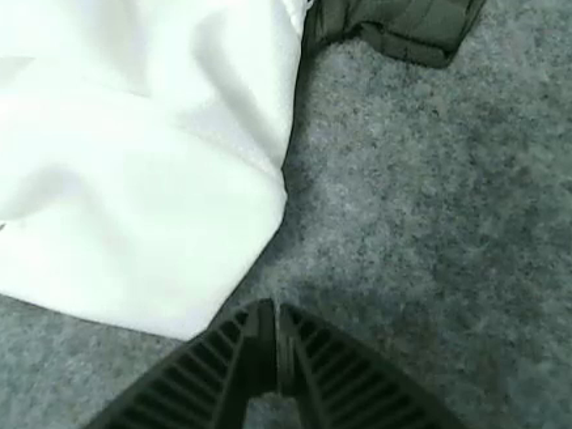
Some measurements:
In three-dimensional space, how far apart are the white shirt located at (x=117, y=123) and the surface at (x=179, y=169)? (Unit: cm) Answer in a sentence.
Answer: Measured in 3D, the distance from the white shirt located at (x=117, y=123) to the surface at (x=179, y=169) is 1.7 centimeters.
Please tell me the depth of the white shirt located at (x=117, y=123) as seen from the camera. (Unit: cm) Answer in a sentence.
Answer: From where the picture was taken, the white shirt located at (x=117, y=123) is about 12.8 centimeters away.
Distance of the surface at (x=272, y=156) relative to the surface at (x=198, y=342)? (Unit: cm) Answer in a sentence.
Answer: A straight line from the surface at (x=198, y=342) to the surface at (x=272, y=156) would be 4.8 centimeters long.
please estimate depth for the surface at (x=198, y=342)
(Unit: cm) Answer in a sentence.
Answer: Looking through the camera, the surface at (x=198, y=342) is about 11.5 centimeters away.
